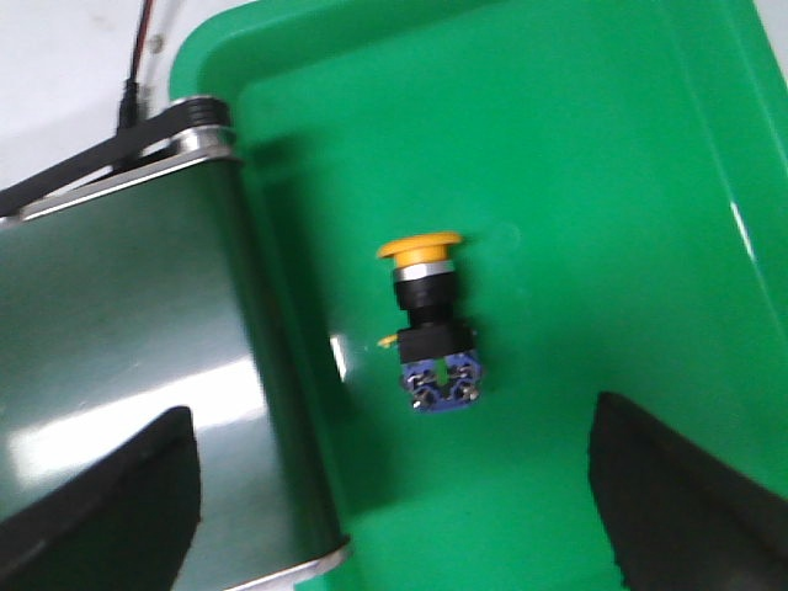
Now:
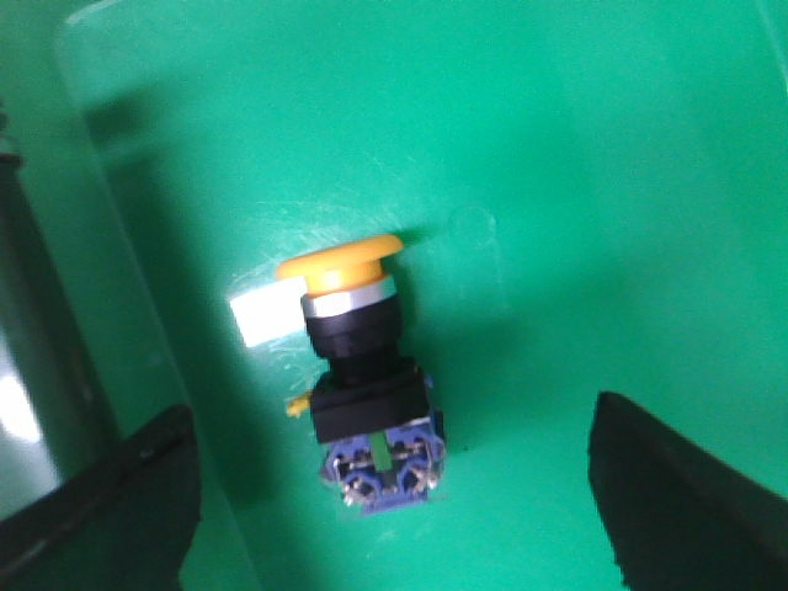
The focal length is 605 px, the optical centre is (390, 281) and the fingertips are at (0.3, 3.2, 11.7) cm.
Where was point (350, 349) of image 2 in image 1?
[424, 301]
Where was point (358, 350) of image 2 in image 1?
[430, 302]
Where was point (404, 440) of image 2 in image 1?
[457, 364]
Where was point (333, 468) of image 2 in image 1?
[409, 382]
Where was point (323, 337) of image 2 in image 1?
[407, 293]
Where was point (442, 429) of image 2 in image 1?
[480, 364]
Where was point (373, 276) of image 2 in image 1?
[441, 257]
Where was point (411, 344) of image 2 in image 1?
[461, 312]
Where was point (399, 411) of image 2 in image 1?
[455, 343]
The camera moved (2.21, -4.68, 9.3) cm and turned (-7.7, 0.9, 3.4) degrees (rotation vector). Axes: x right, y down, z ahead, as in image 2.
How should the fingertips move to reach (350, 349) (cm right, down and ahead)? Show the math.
Same point in image 1: (424, 301)
Lens distortion: small
With the camera's turn undone = (424, 301) rotated by (7.7, -0.9, -3.4) degrees = (413, 218)
Shift in y = 218 − 349 = -131 px
Pixels from centre = 218 − 281 = -63 px
Depth = (focal length × move down − pixels from centre × move ahead) / shift = (605 × (-4.68) − (-63) × 9.3) / (-131) = (-2831.4 − (-585.9)) / (-131) = -2245.5 / (-131) = 17.1 cm
Right of the camera = (x − centre x) × depth / focal length = (350 − 390) × 17.1 / 605 = -1.1 cm
Down from the camera = (y − centre y) × depth / focal length = (349 − 281) × 17.1 / 605 = 1.9 cm
Offset = (right, down, depth) − fingertips = (-1.1, 1.9, 17.1) − (0.3, 3.2, 11.7) = (-1.4, -1.3, 5.4) cm
Would closing now pinch that exact spot? no
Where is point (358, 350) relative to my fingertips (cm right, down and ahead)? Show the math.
Same point in image 1: (430, 302)
Lens distortion: small
With the camera's turn undone = (430, 302) rotated by (7.7, -0.9, -3.4) degrees = (419, 218)
Shift in y = 218 − 350 = -132 px
Pixels from centre = 218 − 281 = -63 px
Depth = (focal length × move down − pixels from centre × move ahead) / shift = (605 × (-4.68) − (-63) × 9.3) / (-132) = (-2831.4 − (-585.9)) / (-132) = -2245.5 / (-132) = 17.0 cm
Right of the camera = (x − centre x) × depth / focal length = (358 − 390) × 17.0 / 605 = -0.9 cm
Down from the camera = (y − centre y) × depth / focal length = (350 − 281) × 17.0 / 605 = 1.9 cm
Offset = (right, down, depth) − fingertips = (-0.9, 1.9, 17.0) − (0.3, 3.2, 11.7) = (-1.2, -1.3, 5.3) cm
Would closing now pinch that exact spot? no
